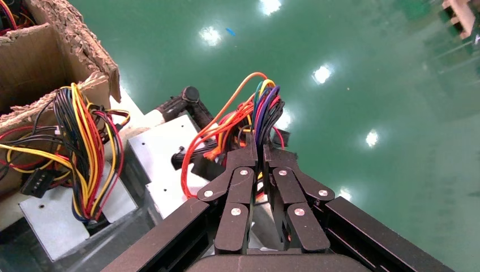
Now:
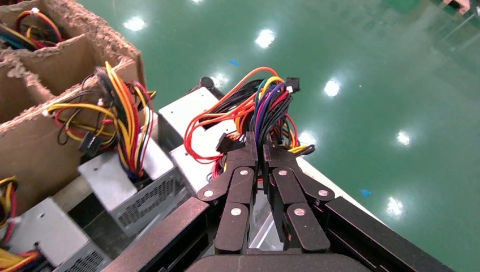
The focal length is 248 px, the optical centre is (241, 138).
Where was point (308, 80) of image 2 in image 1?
[299, 70]
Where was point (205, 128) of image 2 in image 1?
[176, 168]
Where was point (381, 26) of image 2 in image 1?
[386, 28]
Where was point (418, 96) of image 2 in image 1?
[396, 108]
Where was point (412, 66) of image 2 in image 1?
[401, 77]
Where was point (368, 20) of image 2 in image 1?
[376, 18]
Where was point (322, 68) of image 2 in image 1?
[318, 59]
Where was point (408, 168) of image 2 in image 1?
[366, 176]
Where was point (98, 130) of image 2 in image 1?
[49, 159]
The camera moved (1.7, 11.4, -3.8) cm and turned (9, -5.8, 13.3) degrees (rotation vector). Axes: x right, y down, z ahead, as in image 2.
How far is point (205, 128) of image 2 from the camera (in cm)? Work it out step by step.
Same point in image 1: (176, 168)
Lens distortion: small
Without the rotation = (176, 168) rotated by (-9, 5.8, -13.3) degrees = (213, 219)
Disparity in y = 219 - 128 = 91 px
Pixels from centre = 219 - 138 = 81 px
Depth = (focal length * move down - pixels from centre * move ahead) / disparity = (248 * 11.4 - 81 * (-3.8)) / 91 = (2827.2 - (-307.8)) / 91 = 3135 / 91 = 34.5 cm
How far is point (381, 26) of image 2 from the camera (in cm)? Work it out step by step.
Same point in image 1: (386, 28)
Lens distortion: small
Without the rotation = (386, 28) rotated by (-9, 5.8, -13.3) degrees = (385, 34)
Disparity in y = 34 - 26 = 8 px, too small to triangulate
Estimated depth ≈ 310.3 cm
